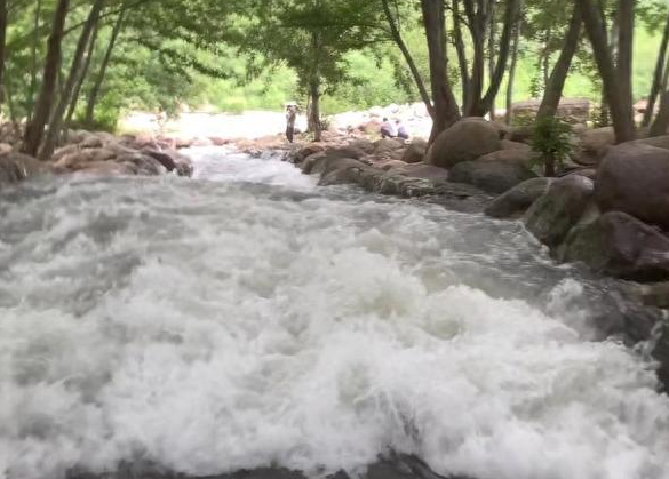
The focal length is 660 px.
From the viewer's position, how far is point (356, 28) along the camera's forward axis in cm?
1296

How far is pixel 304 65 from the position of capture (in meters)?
17.0

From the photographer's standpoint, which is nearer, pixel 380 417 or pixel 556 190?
pixel 380 417

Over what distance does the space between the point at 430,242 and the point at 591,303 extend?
5.24ft

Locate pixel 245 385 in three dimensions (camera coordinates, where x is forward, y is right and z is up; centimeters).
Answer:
(322, -44, -71)

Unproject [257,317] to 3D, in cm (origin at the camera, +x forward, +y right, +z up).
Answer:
(388, -45, -46)

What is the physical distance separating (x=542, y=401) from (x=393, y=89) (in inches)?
932

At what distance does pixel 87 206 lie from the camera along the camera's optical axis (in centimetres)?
658

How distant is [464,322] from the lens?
12.3ft

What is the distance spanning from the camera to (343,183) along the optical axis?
30.7 feet

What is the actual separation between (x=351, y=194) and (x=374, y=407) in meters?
5.17

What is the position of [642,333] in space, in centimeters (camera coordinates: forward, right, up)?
(368, 173, -53)

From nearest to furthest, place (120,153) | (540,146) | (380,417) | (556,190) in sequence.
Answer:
(380,417), (556,190), (540,146), (120,153)

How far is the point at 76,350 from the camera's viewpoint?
343cm

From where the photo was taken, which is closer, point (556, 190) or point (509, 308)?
point (509, 308)

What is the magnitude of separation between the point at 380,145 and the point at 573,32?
541 centimetres

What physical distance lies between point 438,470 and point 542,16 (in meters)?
11.0

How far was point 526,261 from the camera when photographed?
4880 millimetres

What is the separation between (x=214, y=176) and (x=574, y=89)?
1583 cm

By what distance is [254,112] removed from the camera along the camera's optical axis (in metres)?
28.9

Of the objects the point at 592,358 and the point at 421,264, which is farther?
the point at 421,264

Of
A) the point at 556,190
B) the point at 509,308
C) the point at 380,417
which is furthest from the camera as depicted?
the point at 556,190

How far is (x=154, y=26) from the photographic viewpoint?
11539 mm
